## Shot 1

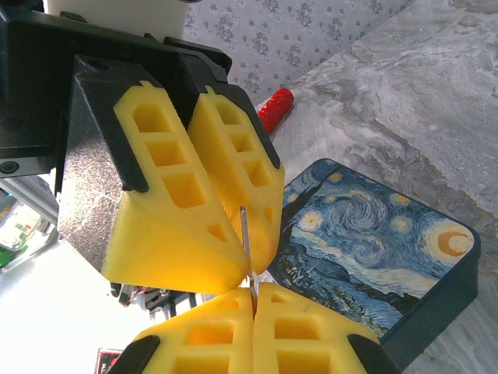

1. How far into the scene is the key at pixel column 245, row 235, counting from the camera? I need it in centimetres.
Roughly 9.6 centimeters
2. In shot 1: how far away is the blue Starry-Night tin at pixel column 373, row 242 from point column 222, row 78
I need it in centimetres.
Roughly 18.0 centimeters
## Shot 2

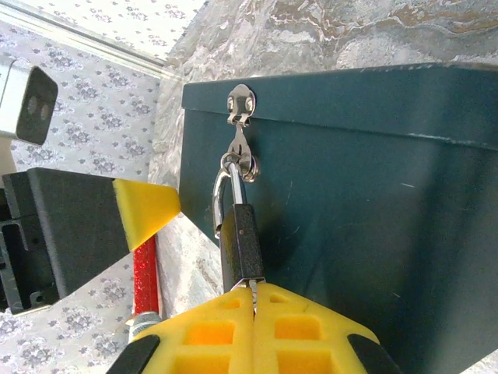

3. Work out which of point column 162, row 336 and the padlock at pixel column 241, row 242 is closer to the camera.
Point column 162, row 336
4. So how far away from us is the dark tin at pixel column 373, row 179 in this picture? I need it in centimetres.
Roughly 8.2 centimeters
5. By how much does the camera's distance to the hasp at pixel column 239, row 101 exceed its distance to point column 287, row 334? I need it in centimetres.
Roughly 5.3 centimeters
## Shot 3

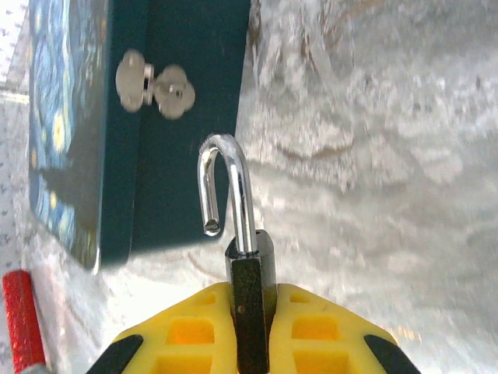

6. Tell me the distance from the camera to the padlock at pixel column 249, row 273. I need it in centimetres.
Roughly 7.2 centimeters
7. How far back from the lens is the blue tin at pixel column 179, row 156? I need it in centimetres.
Roughly 15.0 centimeters
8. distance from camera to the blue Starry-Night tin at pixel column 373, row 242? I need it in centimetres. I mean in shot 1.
Roughly 23.6 centimeters
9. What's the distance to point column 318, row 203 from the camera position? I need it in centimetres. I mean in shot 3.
Roughly 13.9 centimeters
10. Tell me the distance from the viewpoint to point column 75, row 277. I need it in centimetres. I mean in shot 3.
Roughly 38.0 centimeters
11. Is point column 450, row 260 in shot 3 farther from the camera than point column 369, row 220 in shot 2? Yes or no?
Yes
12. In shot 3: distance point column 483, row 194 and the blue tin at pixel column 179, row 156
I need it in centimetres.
Roughly 12.3 centimeters
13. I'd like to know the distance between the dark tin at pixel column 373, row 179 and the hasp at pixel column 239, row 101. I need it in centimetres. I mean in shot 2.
Roughly 6.7 centimeters
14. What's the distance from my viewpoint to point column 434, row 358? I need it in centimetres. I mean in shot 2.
Roughly 7.3 centimeters
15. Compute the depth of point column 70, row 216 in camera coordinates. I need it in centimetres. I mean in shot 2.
Roughly 13.2 centimeters
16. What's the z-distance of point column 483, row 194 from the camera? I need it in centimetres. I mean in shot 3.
Roughly 9.7 centimeters
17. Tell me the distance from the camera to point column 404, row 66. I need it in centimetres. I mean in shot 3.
Roughly 11.2 centimeters
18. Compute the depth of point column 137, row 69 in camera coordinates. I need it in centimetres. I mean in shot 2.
Roughly 80.9 centimeters
